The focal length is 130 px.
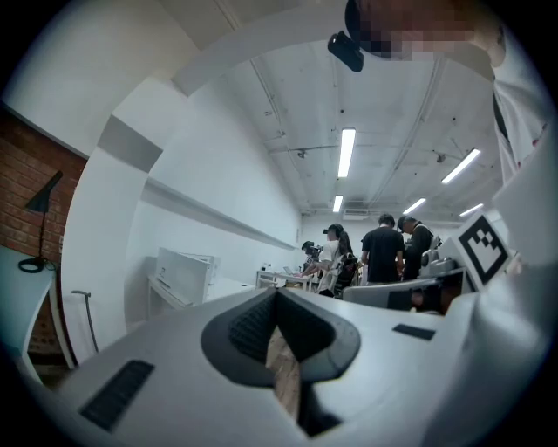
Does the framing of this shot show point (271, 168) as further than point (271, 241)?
No

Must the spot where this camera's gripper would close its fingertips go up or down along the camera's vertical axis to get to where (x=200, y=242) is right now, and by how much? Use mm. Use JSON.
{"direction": "down", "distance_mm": 148}

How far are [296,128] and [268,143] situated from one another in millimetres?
575

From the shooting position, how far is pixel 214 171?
48.76 inches

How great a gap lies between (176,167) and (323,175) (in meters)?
3.17

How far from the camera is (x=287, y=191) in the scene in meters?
3.48

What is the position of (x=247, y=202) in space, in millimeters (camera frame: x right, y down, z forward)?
(-444, -291, 1820)

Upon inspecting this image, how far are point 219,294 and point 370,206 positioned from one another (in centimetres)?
527.1

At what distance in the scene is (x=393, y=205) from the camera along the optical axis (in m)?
4.01

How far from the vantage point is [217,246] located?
152.5cm

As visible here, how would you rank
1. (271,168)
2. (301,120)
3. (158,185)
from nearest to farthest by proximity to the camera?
(158,185) → (301,120) → (271,168)

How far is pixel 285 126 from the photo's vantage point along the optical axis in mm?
1950

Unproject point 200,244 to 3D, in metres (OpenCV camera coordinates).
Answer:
(-0.836, 0.231, 1.290)

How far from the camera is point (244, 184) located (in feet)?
5.71

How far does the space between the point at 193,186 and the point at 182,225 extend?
38.8 cm

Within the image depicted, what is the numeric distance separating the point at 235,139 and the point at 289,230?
9.157ft

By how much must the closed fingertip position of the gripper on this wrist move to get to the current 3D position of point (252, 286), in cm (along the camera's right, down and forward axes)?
(-26.5, 57.2, 110.2)

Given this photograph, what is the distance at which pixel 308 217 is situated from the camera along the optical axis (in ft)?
17.40

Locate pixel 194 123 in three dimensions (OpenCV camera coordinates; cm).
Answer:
(-77.2, -92.5, 92.0)

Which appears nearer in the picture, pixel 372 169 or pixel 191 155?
pixel 191 155

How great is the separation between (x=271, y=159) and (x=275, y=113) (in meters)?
0.98

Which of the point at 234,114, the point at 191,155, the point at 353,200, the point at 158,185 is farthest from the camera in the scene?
the point at 353,200

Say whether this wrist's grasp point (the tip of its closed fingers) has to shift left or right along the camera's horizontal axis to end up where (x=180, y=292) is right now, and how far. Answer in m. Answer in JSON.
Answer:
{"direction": "left", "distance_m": 0.586}

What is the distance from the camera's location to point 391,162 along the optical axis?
236.5cm

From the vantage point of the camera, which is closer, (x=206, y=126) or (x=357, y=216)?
(x=206, y=126)

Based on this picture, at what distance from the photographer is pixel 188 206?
1.14 metres

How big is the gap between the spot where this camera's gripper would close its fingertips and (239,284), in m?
1.32
